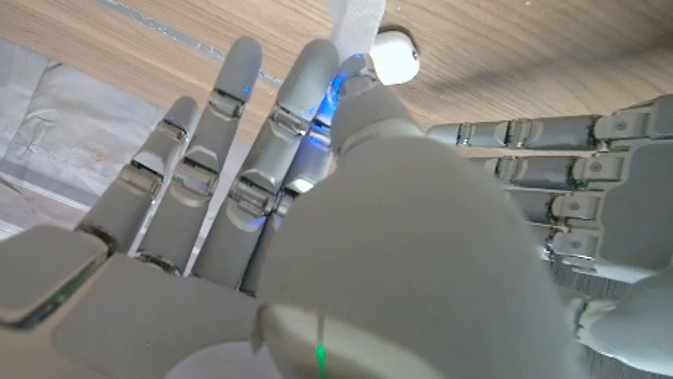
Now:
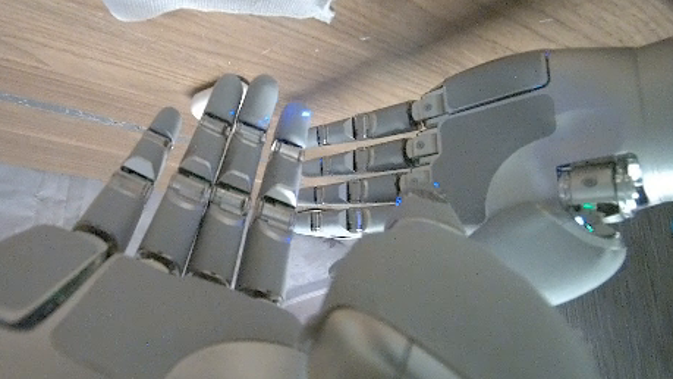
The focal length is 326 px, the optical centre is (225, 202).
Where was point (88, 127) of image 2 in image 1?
[213, 66]
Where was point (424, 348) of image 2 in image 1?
moved
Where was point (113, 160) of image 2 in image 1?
hidden
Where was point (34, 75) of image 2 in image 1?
out of view
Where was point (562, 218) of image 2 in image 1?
out of view
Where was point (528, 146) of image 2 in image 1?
out of view
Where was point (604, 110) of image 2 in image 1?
out of view
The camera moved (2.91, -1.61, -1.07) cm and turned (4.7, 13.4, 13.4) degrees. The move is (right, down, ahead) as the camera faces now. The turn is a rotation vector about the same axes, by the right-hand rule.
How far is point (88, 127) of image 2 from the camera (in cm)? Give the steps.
Same point in image 1: (213, 66)
Lens distortion: small, but non-square pixels can throw off triangulation
Estimated depth ≈ 37.6 cm
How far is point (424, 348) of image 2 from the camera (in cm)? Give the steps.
Same point in image 1: it moved, so can't triangulate
Estimated depth ≈ 4.5 cm
